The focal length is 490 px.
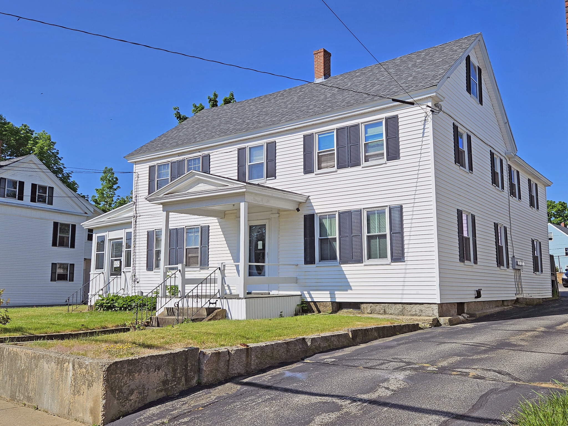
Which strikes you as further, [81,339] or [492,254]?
[492,254]

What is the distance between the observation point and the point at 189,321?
1261 cm

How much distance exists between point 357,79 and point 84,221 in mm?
22638

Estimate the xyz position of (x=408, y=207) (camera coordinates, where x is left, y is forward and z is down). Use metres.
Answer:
(-3.55, 13.86, -0.15)

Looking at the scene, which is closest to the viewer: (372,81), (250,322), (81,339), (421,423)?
(421,423)

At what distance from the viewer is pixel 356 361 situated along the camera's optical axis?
7.51 metres

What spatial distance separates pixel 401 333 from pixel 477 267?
6232 millimetres

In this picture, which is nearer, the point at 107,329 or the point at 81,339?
the point at 81,339

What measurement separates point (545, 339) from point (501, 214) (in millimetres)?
10368

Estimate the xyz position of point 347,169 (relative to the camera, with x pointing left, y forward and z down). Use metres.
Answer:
(-2.00, 15.22, -1.36)

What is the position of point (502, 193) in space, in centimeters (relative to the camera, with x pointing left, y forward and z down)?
(-884, 1958, -79)

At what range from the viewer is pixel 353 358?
7777mm

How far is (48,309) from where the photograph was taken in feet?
67.2

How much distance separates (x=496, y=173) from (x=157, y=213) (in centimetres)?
1375

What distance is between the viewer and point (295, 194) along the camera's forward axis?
51.3ft

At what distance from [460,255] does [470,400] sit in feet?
32.3

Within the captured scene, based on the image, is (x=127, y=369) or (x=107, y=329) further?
(x=107, y=329)

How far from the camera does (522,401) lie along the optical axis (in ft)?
17.2

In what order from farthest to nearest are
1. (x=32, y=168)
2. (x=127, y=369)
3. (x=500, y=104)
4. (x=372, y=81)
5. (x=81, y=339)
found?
(x=32, y=168)
(x=500, y=104)
(x=372, y=81)
(x=81, y=339)
(x=127, y=369)

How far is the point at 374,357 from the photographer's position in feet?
25.6

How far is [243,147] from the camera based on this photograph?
705 inches

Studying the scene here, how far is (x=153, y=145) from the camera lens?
21141 mm

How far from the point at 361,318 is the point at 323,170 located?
5.29 meters
